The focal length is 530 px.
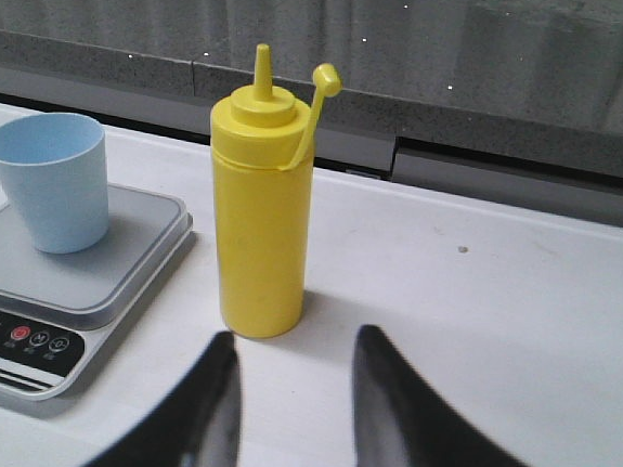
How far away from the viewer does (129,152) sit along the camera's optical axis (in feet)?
1.941

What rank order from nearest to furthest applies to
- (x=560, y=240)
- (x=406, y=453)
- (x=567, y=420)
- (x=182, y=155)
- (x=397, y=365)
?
(x=406, y=453)
(x=397, y=365)
(x=567, y=420)
(x=560, y=240)
(x=182, y=155)

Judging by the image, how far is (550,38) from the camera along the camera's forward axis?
70.8cm

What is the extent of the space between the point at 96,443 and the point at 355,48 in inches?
19.63

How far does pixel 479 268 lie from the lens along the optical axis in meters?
0.470

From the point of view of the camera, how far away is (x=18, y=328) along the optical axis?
0.351 metres

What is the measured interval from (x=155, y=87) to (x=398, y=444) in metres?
0.581

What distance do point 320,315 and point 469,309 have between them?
0.393 ft

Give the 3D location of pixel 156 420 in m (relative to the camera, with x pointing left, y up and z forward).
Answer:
(0.022, -0.027, 0.078)

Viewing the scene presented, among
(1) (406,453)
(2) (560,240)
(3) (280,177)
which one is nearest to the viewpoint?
(1) (406,453)

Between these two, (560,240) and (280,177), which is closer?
(280,177)

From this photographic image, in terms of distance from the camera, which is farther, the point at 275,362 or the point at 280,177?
the point at 275,362

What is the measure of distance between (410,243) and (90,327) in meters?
0.279

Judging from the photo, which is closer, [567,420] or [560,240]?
[567,420]

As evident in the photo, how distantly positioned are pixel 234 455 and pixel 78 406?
0.903ft

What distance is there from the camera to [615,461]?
332 millimetres

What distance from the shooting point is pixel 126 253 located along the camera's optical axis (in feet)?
1.298

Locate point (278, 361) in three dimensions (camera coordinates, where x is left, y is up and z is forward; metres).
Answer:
(0.023, -0.089, 0.373)

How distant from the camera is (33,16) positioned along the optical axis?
656 mm

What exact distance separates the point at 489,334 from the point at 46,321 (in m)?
0.318

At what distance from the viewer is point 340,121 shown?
546mm

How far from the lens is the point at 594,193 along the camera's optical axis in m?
0.528

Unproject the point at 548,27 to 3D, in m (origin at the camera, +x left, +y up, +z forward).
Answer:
(-0.327, 0.284, 0.747)
